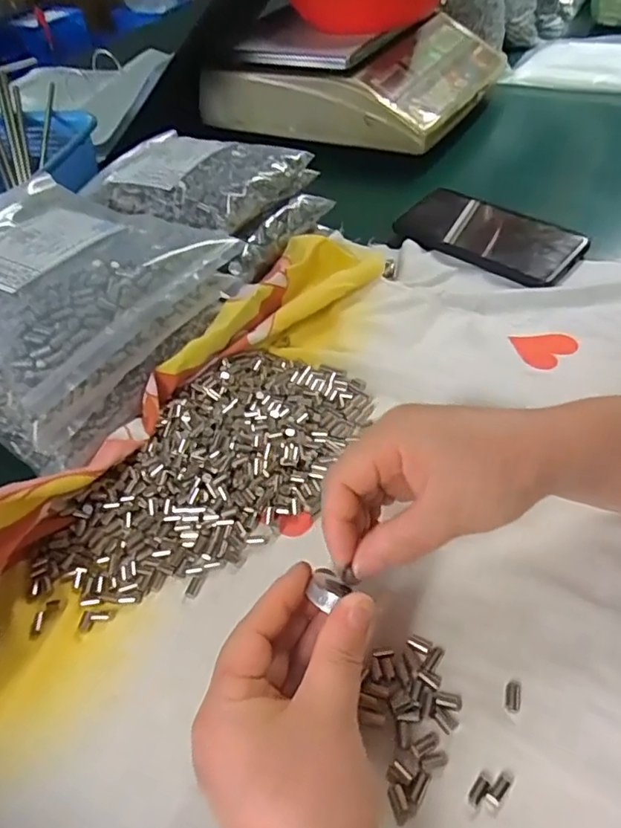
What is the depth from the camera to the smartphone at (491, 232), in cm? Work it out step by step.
Edges: (406, 211), (571, 267)
Actual size across the line of sight: about 16.0 cm
Size in pixels = sqrt((571 - 406)^2 + (267 - 211)^2) = 174 px
Focal length: about 560 px
Distance from the camera = focal length * actual size / size in pixels = 560 * 16.0 / 174 = 51.5 cm
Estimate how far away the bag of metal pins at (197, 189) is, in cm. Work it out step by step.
Edges: (80, 192), (316, 172)
Actual size across the line of sight: about 20.7 cm
Size in pixels = sqrt((316 - 80)^2 + (192 - 172)^2) = 237 px
Distance from the camera = focal length * actual size / size in pixels = 560 * 20.7 / 237 = 48.9 cm
